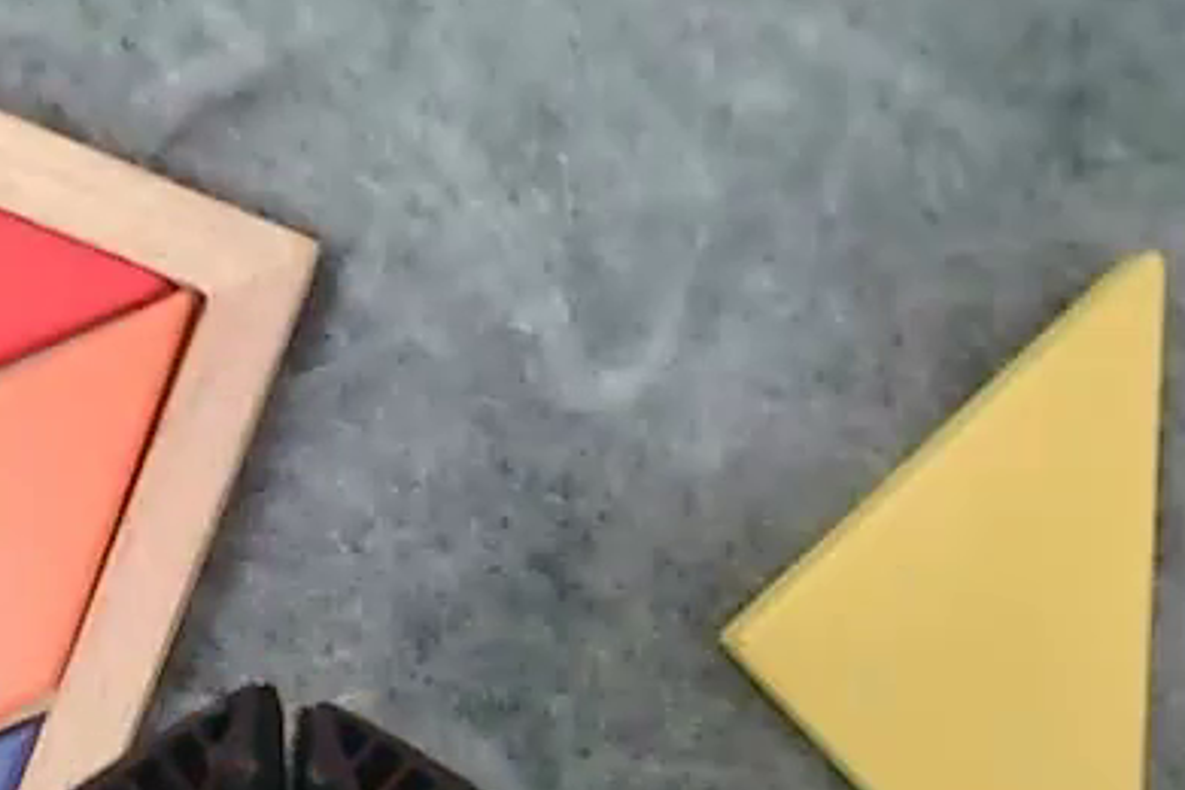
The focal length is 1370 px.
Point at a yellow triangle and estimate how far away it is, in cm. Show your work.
Pixel: (1001, 639)
Opposite edges: (721, 636), (1149, 653)
Apparent size = √((1149 - 721)² + (653 - 636)²) = 428 px
Real size ≈ 5.1 cm
Distance from the camera = focal length × real size / apparent size = 1370 × 5.1 / 428 = 16.3 cm
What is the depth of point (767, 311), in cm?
16.7
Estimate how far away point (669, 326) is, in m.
0.166
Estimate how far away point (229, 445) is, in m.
0.156
